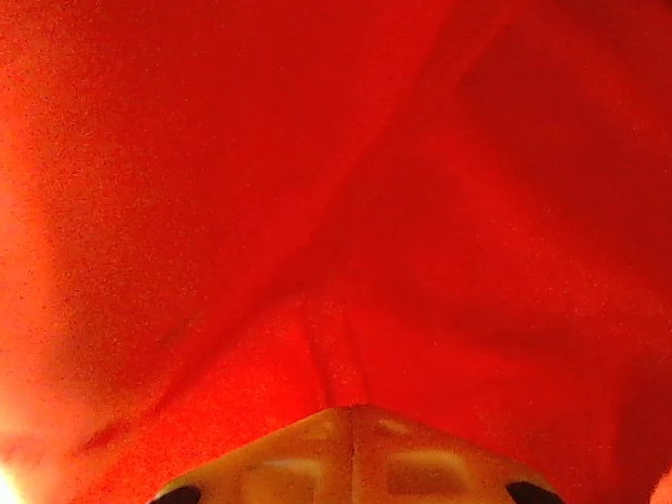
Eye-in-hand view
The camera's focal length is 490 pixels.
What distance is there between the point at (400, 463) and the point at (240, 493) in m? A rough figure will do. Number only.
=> 0.02
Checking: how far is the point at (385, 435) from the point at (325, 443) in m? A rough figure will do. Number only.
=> 0.01
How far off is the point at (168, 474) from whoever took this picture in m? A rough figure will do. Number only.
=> 0.16
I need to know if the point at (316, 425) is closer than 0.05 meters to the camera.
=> No
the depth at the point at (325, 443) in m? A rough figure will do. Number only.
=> 0.08
